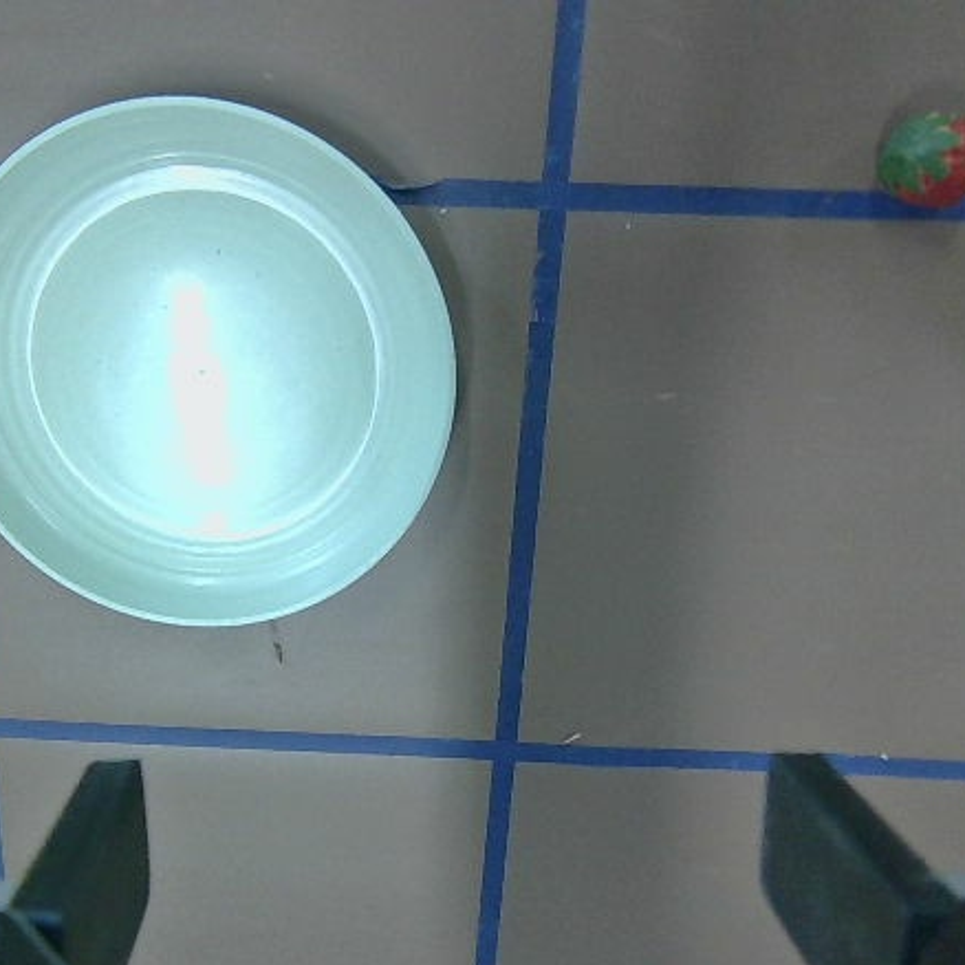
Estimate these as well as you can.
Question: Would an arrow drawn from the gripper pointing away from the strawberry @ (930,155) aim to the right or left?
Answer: Left

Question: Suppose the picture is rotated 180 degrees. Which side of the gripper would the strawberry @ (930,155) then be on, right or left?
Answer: Left

